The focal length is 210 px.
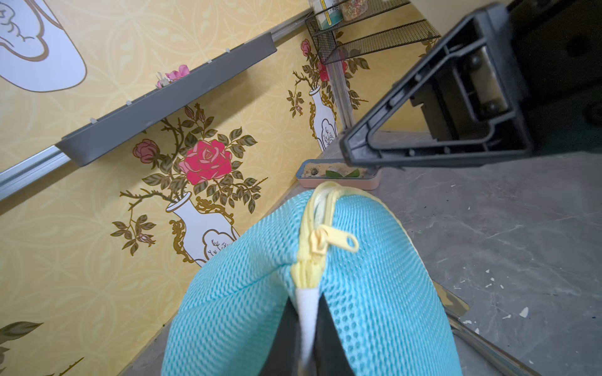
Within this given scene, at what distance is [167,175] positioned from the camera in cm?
48.9

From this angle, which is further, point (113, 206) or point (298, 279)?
point (113, 206)

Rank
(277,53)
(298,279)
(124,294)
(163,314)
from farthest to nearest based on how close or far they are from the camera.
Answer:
(277,53) → (163,314) → (124,294) → (298,279)

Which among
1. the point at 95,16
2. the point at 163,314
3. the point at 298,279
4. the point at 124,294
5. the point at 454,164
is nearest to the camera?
the point at 298,279

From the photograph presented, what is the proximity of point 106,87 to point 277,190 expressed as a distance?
18.72 inches

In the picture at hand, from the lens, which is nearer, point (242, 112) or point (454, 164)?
point (454, 164)

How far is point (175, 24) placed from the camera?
451 mm

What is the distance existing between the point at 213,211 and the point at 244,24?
1.555 ft

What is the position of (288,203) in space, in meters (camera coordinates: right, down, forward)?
(-0.008, 0.011, 0.117)

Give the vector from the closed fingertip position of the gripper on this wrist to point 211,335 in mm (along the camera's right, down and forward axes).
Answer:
(-46, 22, 10)

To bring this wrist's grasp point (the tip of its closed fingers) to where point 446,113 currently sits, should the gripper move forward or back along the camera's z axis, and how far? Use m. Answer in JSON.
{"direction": "forward", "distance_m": 0.022}

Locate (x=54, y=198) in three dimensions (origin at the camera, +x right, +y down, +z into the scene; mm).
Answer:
(-442, 27, 373)

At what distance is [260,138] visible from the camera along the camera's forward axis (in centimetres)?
64.5

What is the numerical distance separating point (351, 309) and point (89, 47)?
0.559 meters

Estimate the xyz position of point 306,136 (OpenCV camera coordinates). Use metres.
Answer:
(0.015, -0.158, 0.777)

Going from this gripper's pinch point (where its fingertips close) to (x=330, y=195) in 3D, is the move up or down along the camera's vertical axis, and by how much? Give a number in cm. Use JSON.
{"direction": "up", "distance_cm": 4.4}

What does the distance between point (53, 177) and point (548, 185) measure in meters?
0.917

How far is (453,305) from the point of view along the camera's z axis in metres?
0.330

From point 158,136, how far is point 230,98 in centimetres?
19.6

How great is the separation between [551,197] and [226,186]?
0.709m

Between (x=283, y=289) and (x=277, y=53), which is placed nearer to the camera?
(x=283, y=289)

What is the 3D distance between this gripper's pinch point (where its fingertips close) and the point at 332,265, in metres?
0.020

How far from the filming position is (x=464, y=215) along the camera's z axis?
16.80 inches

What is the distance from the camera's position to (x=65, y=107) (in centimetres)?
36.3

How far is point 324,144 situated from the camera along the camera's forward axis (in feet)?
2.798

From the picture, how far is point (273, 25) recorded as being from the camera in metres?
0.609

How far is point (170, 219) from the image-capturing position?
0.509 meters
